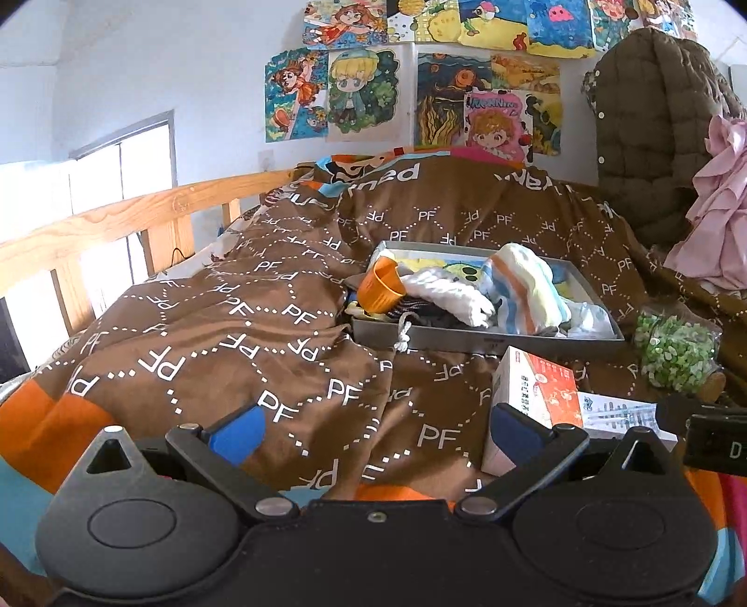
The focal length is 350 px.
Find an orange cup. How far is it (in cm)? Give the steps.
Location: (381, 292)
Endpoints: (366, 275), (399, 300)
Size in pixels = sqrt((399 - 366)^2 + (300 - 275)^2) = 41 px
Actual size ≈ 5.0 cm
Depth = focal length * actual size / size in pixels = 350 * 5.0 / 41 = 42.7 cm
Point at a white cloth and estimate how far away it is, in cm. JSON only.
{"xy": [448, 294], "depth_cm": 38.4}
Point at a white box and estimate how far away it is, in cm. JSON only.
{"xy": [621, 416], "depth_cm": 27.0}
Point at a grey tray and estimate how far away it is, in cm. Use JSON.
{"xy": [467, 337], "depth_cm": 40.2}
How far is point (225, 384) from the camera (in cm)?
26.1
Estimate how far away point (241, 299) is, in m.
0.345
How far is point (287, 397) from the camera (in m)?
0.281
